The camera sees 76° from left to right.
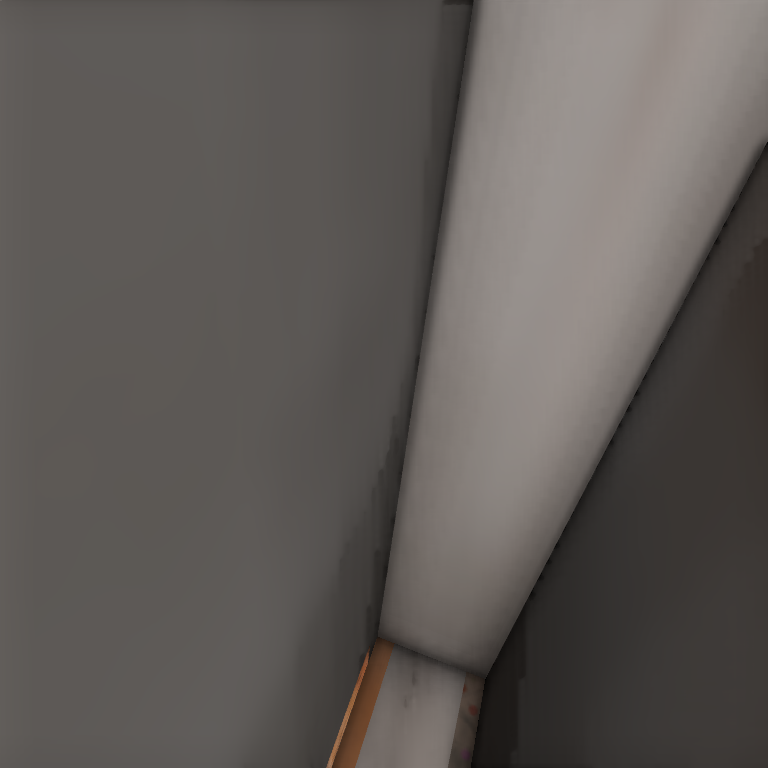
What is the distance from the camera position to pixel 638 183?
0.676ft

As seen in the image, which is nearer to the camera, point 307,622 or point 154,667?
point 154,667

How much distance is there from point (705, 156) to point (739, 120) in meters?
0.01

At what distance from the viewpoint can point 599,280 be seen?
23.5 cm

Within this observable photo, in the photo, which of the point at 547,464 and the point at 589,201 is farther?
the point at 547,464

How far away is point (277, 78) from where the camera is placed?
0.259ft

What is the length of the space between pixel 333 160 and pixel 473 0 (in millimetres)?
137

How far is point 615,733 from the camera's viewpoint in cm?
17.4

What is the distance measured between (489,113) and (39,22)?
0.20 meters

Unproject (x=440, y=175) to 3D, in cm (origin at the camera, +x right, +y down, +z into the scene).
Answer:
(2.5, -9.2, 21.6)

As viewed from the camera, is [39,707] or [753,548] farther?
[753,548]

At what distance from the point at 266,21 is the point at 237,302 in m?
0.04

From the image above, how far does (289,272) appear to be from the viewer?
101mm

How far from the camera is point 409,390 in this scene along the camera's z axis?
0.29 meters

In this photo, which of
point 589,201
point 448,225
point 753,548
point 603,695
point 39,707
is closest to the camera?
point 39,707

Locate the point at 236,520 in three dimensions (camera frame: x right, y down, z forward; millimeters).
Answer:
(-33, 30, 108)

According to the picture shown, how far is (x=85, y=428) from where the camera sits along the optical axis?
0.196 feet

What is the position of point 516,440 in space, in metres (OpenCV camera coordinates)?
(0.084, 0.036, 0.309)

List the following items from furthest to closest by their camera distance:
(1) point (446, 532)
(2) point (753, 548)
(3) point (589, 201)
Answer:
(1) point (446, 532), (3) point (589, 201), (2) point (753, 548)

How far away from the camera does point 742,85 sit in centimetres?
17.8

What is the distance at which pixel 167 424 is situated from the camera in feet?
0.25

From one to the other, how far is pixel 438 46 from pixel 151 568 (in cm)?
17.2

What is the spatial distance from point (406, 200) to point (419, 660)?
1.639ft
